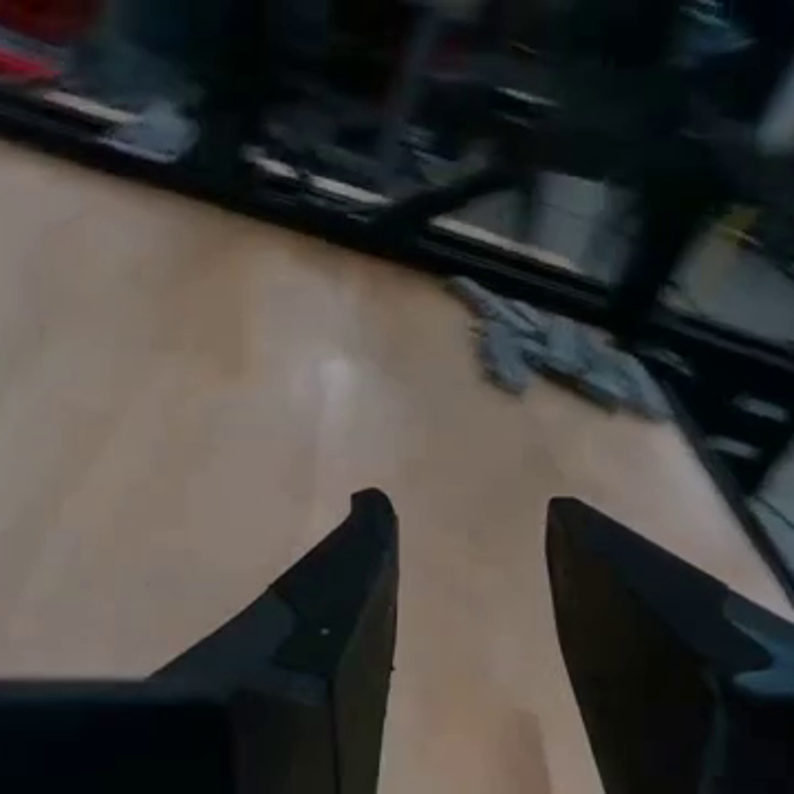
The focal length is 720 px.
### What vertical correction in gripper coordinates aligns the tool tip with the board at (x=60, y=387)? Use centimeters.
4.1 cm down

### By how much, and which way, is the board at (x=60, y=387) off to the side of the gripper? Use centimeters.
15.6 cm to the left

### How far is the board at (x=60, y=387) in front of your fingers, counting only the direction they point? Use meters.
0.189 m

